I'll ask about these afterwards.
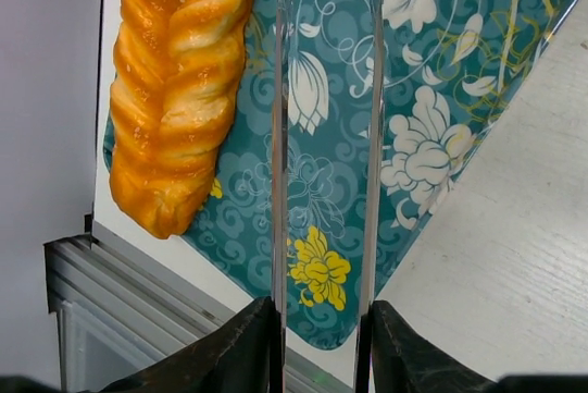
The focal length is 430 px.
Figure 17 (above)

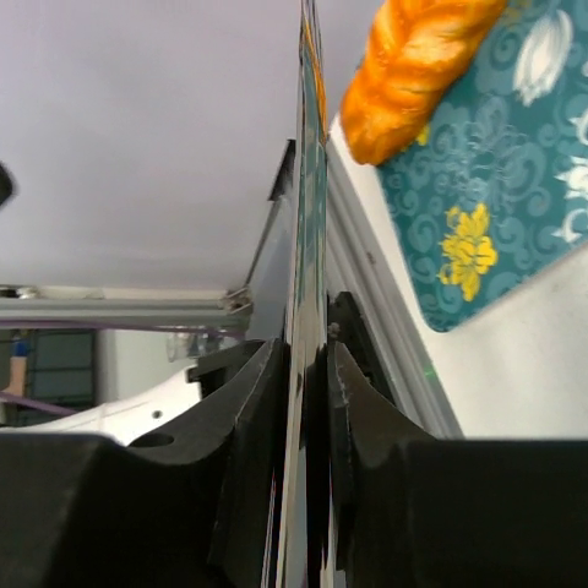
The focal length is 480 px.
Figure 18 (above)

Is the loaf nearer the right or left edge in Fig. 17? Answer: Left.
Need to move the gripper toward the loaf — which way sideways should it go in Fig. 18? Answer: Right.
